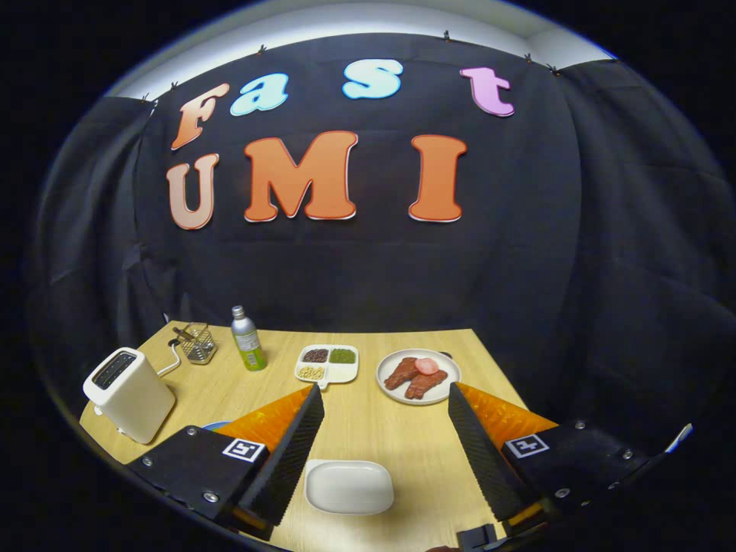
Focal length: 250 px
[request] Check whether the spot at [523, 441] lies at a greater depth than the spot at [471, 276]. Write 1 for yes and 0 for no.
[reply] 0
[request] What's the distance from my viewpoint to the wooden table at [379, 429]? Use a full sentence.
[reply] The picture puts the wooden table at [379, 429] at a depth of 40.3 centimetres.
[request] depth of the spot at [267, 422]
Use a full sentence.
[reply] The estimated depth of the spot at [267, 422] from the camera is 9.1 centimetres.
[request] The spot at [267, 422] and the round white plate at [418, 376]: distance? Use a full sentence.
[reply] The distance from the spot at [267, 422] to the round white plate at [418, 376] is 51.2 centimetres.
